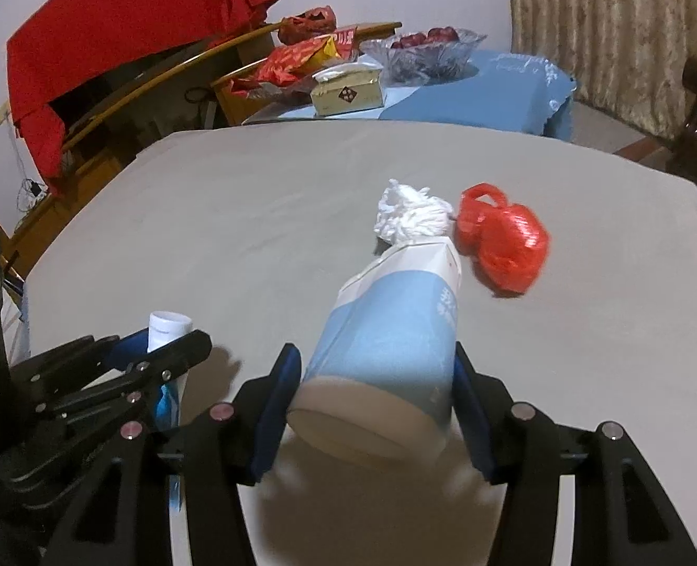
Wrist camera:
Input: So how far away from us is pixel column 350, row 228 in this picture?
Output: Roughly 29 cm.
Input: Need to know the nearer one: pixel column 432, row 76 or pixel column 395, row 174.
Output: Pretty sure it's pixel column 395, row 174.
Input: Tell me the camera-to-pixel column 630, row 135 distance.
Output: Roughly 108 cm from the viewpoint.
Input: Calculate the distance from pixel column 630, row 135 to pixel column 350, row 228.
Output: My estimate is 184 cm.
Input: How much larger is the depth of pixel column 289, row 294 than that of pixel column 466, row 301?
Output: Pixel column 289, row 294 sits 5 cm further back.
